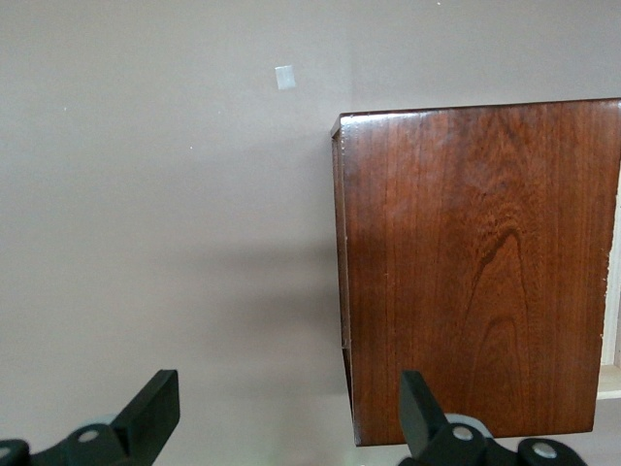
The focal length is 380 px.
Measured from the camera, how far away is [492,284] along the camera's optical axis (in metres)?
0.36

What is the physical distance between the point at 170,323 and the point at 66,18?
45.2 cm

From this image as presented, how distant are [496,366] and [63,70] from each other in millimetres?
658

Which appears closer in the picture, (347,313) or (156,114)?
(347,313)

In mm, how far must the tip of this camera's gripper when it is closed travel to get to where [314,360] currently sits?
461

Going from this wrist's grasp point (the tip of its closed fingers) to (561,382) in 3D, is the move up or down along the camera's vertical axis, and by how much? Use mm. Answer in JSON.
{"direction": "down", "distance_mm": 88}

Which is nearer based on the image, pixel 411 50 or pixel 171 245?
pixel 411 50

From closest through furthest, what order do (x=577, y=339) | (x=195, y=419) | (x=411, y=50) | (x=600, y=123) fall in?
(x=600, y=123)
(x=577, y=339)
(x=411, y=50)
(x=195, y=419)

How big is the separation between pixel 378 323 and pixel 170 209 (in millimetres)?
356

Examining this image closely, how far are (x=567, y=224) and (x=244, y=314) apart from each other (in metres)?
0.44

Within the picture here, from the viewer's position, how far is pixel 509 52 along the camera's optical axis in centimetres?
51.4

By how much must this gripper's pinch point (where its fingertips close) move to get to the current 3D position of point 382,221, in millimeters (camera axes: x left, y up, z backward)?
(-75, 77, -185)

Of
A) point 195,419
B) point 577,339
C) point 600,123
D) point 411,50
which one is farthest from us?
point 195,419

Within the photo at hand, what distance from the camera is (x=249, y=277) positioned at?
1.890ft

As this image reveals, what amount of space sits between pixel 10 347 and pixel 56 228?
216 mm

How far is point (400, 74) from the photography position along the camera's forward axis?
1.704ft

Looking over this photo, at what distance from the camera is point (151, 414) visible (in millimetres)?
127

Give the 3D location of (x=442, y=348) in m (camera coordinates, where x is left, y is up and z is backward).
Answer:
(-0.130, -0.111, -0.376)

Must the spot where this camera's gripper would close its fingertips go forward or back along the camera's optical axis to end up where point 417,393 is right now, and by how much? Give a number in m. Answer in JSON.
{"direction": "back", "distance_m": 0.036}

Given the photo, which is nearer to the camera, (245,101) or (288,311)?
(245,101)

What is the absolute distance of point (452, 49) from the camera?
1.684ft

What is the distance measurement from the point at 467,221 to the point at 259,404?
459 mm

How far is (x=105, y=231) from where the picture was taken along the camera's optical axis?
1.838ft

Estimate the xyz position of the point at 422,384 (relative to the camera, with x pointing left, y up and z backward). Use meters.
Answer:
(-0.038, -0.052, -0.132)

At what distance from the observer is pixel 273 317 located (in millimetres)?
589

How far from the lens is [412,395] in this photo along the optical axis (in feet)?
0.42

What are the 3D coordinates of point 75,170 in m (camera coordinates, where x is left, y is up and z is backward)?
(0.346, 0.097, -0.542)
